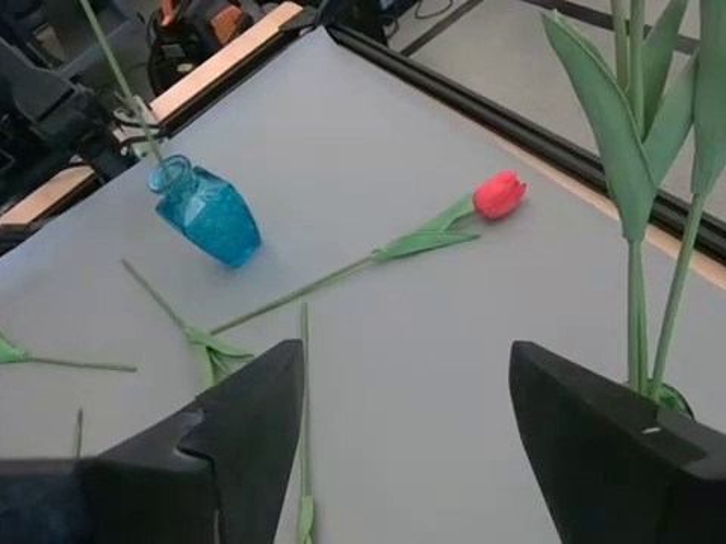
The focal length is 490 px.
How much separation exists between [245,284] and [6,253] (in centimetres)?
44.9

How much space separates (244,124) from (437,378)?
18.29 inches

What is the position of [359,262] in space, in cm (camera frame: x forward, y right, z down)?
(48.2, -0.4, -1.0)

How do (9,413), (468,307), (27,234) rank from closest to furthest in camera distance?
(468,307) < (9,413) < (27,234)

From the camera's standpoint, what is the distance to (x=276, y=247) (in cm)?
53.6

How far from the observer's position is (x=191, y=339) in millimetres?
508

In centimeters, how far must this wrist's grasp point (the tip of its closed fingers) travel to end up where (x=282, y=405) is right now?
3.5

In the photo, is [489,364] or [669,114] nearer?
[669,114]

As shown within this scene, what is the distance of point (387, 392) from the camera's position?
40.3cm

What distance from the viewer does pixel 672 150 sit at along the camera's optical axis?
189 mm

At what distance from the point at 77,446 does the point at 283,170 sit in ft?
1.224

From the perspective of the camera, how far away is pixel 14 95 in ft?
1.938

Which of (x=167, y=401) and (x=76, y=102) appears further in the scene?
(x=76, y=102)

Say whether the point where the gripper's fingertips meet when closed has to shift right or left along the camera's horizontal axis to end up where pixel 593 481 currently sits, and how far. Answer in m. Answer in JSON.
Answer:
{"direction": "right", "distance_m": 0.025}

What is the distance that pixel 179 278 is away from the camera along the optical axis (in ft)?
1.854

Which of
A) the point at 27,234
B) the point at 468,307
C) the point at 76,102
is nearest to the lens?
the point at 468,307

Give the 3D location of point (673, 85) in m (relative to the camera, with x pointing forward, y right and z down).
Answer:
(0.181, 0.116, -0.070)

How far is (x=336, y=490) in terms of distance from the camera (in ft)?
1.230

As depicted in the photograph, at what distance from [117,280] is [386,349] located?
374 millimetres

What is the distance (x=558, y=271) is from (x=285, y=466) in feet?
1.194

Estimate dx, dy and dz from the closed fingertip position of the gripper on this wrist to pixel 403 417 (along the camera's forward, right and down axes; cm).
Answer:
(27.8, 2.1, 9.6)

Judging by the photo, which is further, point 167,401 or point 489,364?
point 167,401

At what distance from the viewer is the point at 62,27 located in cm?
268.5

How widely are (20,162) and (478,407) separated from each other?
297.2cm

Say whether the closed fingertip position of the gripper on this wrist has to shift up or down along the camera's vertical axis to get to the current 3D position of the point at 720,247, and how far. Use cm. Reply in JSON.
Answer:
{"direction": "up", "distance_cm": 3.8}

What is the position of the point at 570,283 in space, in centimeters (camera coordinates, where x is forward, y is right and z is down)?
(39.6, 16.9, 0.9)

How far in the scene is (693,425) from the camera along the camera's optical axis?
0.225ft
